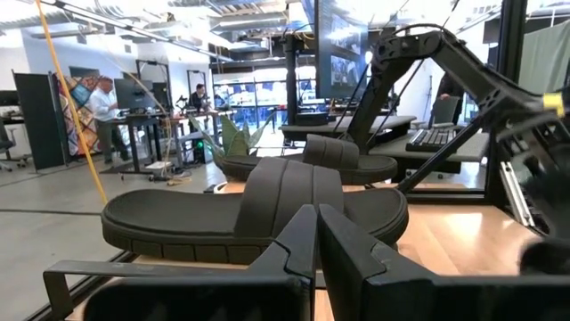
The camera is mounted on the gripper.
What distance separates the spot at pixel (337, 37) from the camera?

Approx. 47.9 inches

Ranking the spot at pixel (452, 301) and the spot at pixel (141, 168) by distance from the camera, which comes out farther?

The spot at pixel (141, 168)

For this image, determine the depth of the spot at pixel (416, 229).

Approx. 22.5 inches

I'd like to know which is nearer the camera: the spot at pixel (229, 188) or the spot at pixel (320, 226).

The spot at pixel (320, 226)

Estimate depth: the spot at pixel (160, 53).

Approx. 197.8 inches

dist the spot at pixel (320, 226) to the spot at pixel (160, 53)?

Approx. 226.3 inches

